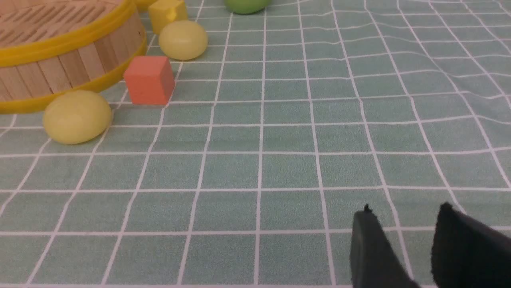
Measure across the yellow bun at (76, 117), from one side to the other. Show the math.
Physical size ≈ 4.7 cm
Edges: (65, 93), (88, 141)
Size in pixels = √((88 - 65)² + (141 - 93)²) = 53 px
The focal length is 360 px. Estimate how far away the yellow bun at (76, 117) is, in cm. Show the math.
Distance from the camera = focal length × physical size / size in pixels = 360 × 4.7 / 53 = 31.9 cm
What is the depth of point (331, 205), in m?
0.260
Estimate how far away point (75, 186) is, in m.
0.297
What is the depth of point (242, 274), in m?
0.229
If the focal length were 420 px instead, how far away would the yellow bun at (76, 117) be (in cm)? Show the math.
Distance from the camera = focal length × physical size / size in pixels = 420 × 4.7 / 53 = 37.2 cm
